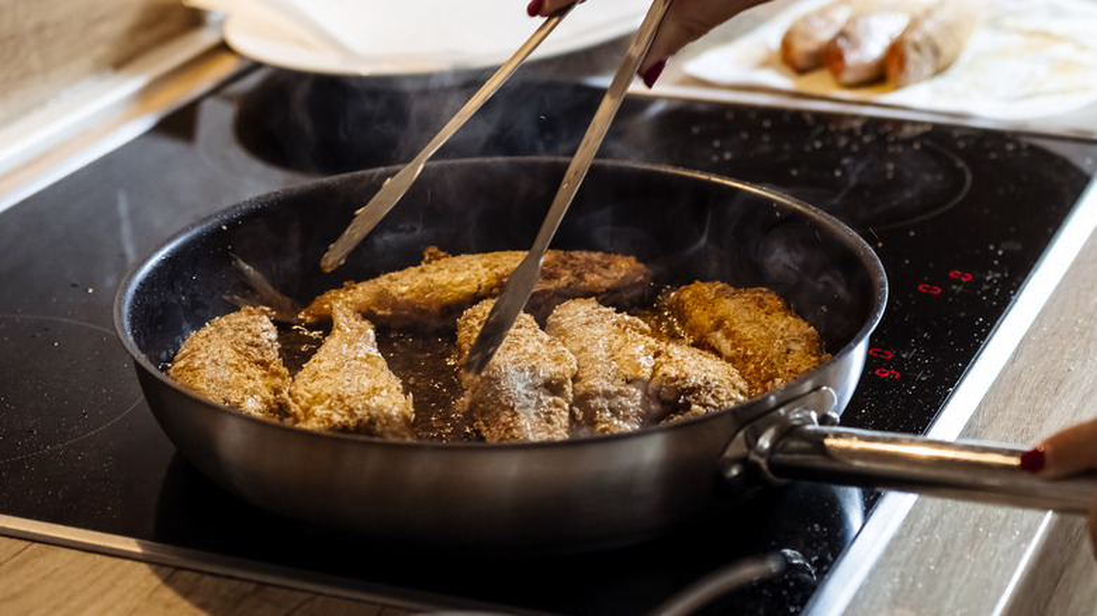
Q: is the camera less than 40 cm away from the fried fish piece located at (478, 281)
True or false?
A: false
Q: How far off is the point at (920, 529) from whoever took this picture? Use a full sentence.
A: The distance from the camera to the point at (920, 529) is 53.0 cm.
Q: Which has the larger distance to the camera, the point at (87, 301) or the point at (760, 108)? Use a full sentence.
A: Comparing the point at (760, 108) and the point at (87, 301), the more distant object is the point at (760, 108).
